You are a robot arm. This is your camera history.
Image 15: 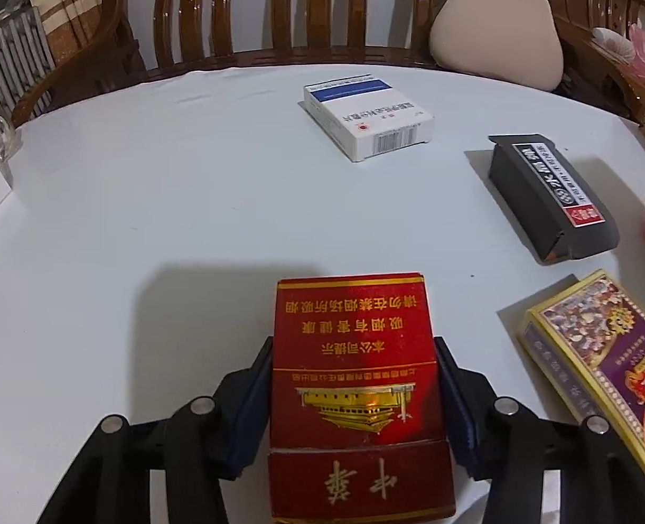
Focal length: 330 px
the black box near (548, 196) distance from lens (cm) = 13.9
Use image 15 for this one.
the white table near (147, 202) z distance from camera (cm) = 18.8
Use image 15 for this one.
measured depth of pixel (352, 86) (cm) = 21.9
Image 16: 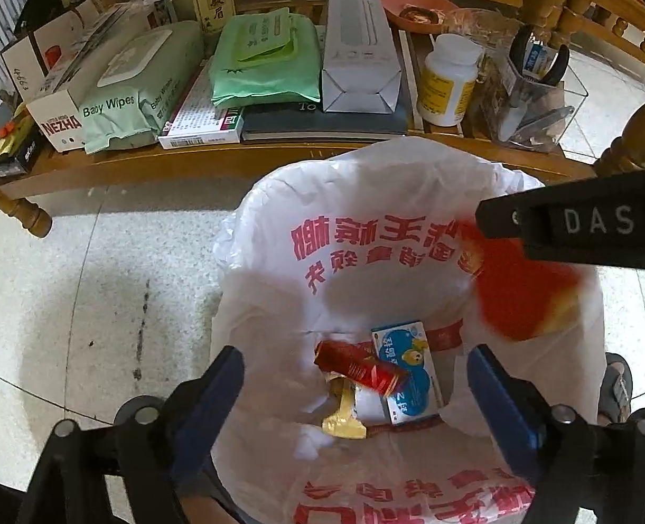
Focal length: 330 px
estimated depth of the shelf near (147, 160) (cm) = 29.5
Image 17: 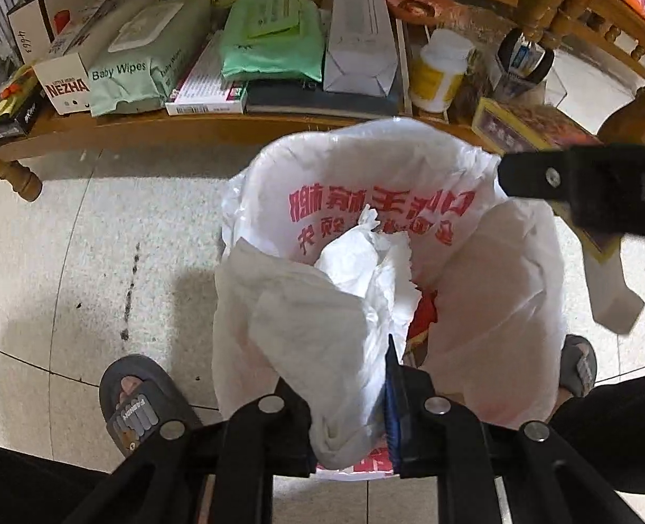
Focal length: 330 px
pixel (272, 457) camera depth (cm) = 6.6
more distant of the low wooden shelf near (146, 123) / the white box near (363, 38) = low wooden shelf
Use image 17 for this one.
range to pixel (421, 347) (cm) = 35.7
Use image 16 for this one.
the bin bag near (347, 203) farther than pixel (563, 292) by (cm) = 6.6
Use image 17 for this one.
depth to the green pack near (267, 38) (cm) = 26.1
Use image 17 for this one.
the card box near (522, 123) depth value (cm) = 10.3
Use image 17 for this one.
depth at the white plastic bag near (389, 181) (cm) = 26.4
